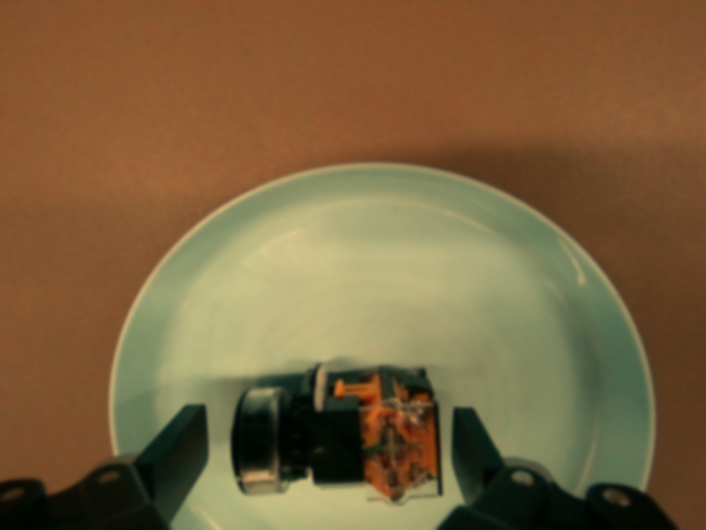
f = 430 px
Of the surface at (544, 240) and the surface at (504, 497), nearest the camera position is the surface at (504, 497).
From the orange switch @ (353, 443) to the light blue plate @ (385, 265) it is 59 mm.
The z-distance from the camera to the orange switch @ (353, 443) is 135 mm.
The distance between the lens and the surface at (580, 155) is 145 mm.
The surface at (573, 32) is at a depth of 138 mm.
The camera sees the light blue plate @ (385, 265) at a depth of 148 mm.
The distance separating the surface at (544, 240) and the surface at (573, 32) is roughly 69 mm.
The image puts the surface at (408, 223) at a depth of 142 mm.
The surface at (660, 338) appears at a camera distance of 154 mm.
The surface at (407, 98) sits 145 mm from the camera.
